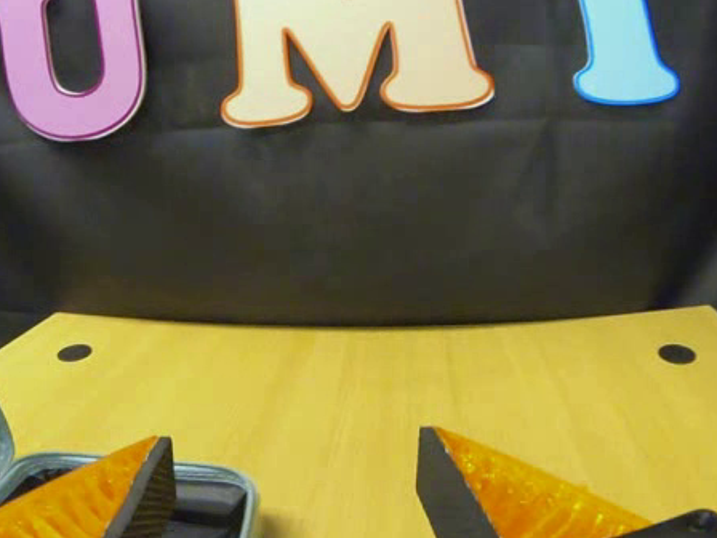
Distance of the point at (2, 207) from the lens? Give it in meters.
Depth: 0.671m.

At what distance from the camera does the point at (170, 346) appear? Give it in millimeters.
Around 701mm.

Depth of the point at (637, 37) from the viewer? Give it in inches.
I'd say 23.6in.

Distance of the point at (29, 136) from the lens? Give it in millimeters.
Depth: 629mm.

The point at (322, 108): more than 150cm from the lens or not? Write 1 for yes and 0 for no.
0

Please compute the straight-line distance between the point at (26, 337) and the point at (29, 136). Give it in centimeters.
About 37.3cm, straight-line.

